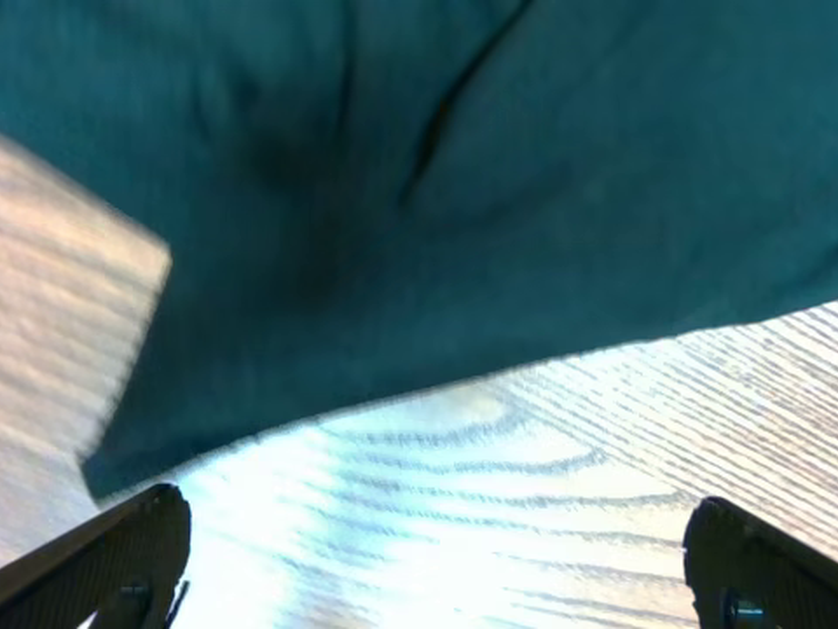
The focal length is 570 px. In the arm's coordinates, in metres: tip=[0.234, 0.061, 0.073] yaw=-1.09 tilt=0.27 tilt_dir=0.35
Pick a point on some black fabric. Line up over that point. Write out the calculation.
Black fabric: pixel (461, 189)
Where the gripper would land: (429, 375)
Gap right in the picture ≈ 0.009 m
Gap up in the picture ≈ 0.056 m
Picture right, in the arm's axes = (cos(yaw), sin(yaw)) = (cos(-1.09), sin(-1.09)) = (0.462, -0.887)
Picture up, in the arm's axes = (-sin(yaw), cos(yaw)) = (0.887, 0.462)
Move = gap right · picture right + gap up · picture up = 0.009 · (0.462, -0.887) + 0.056 · (0.887, 0.462) = (0.054, 0.018) m
New position = tip + move = (0.234, 0.061) + (0.054, 0.018) = (0.288, 0.079) m
Distance to move = √(0.054² + 0.018²) = 0.057 m
Lined up before moving (within 0.02 m)? 0.057 ≥ 0.02, so no
